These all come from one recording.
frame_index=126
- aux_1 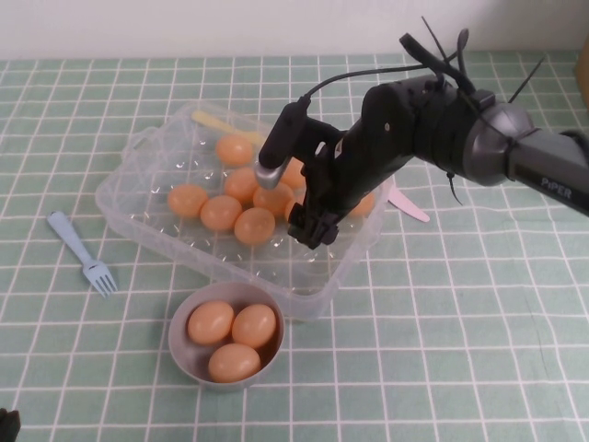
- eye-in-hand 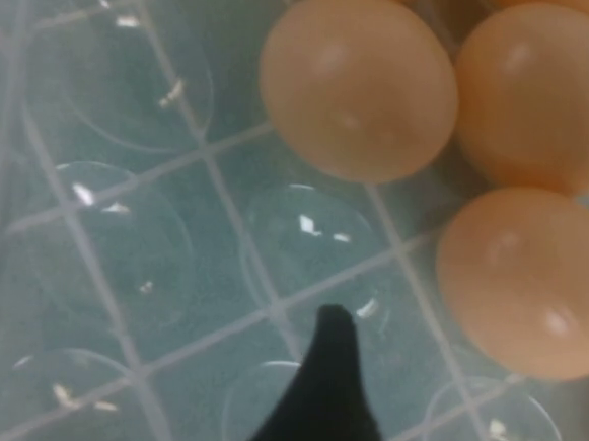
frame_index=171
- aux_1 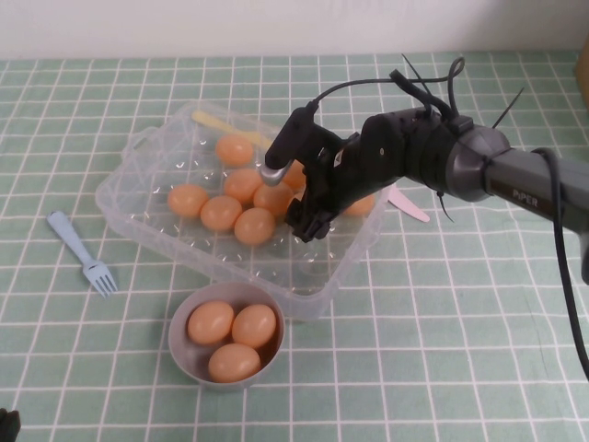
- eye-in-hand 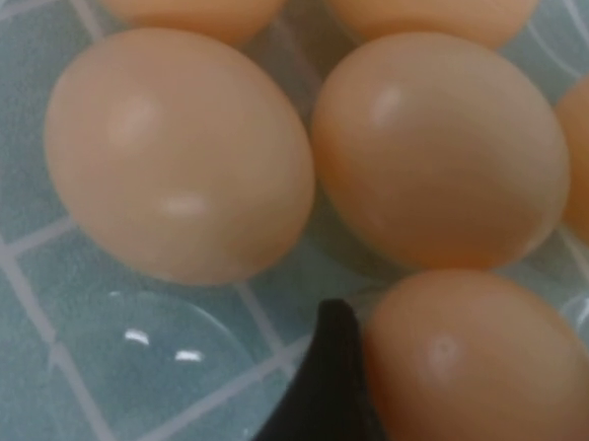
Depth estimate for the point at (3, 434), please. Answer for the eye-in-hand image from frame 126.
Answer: 15.6cm.
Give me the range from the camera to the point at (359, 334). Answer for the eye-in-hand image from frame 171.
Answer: 10.2cm.
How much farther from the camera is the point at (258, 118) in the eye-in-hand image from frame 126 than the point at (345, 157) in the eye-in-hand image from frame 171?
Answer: 5.7cm.
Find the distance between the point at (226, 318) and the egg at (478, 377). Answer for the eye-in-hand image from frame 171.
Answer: 6.0cm.
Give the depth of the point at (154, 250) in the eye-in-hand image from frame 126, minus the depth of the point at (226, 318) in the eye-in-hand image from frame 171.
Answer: 3.1cm.
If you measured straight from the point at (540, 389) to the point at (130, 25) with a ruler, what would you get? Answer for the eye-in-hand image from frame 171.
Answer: 10.4cm.
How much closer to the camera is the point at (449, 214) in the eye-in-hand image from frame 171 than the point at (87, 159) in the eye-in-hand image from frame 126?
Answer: 5.2cm.
